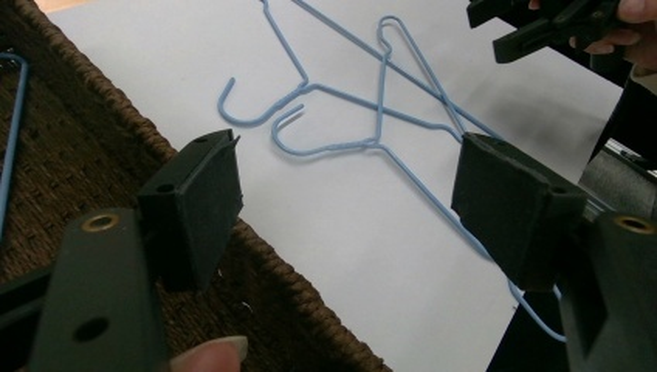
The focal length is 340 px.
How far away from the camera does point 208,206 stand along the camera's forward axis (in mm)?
88

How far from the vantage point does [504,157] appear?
0.297 feet

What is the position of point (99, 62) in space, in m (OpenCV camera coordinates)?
(-0.212, -0.115, 0.310)

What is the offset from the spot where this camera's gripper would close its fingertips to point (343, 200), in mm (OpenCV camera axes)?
(8, 17, 175)

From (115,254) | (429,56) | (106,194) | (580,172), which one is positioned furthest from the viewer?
(429,56)

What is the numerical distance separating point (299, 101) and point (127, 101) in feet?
0.664

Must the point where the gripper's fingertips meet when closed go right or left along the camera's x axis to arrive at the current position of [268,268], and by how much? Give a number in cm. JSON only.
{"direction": "left", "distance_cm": 2.6}

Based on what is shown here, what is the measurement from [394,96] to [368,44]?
0.291ft

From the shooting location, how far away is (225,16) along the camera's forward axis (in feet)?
1.256

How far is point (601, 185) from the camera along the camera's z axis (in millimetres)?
1224

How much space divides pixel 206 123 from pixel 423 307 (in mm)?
236

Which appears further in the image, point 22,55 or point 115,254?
point 22,55

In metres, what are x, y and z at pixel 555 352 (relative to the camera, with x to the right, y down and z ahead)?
(0.168, 0.123, 0.247)

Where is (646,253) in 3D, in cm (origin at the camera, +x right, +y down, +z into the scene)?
(5.9, 1.2, 6.2)

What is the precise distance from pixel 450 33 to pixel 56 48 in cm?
44.3

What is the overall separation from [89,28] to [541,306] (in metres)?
0.483

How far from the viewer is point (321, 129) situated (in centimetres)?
32.1

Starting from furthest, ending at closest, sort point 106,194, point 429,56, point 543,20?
point 429,56, point 543,20, point 106,194

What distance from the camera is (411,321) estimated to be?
24.0 cm

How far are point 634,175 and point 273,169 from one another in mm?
1564

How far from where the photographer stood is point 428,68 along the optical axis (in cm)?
40.1

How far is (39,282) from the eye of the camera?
0.215 feet

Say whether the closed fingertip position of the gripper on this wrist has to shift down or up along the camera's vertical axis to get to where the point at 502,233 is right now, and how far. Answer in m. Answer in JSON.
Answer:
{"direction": "down", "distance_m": 0.017}

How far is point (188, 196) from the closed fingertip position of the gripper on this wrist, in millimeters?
49

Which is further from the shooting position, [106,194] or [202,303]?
[106,194]

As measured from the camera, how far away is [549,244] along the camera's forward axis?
3.12 inches

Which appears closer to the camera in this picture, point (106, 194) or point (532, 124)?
point (106, 194)
